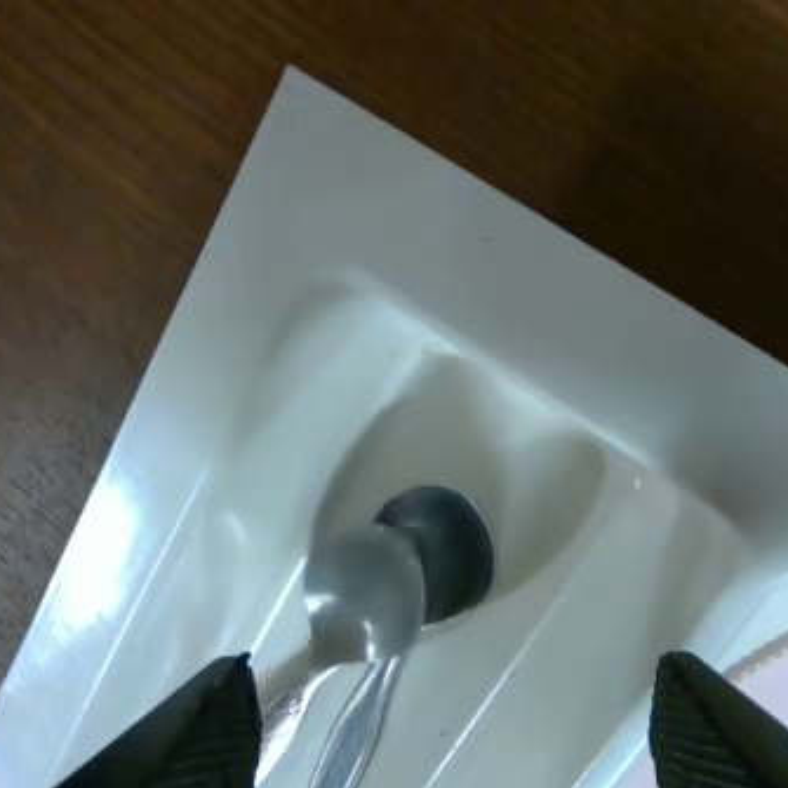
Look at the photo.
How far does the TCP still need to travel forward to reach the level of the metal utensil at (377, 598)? about 41 mm
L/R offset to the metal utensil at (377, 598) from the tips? left 15 mm
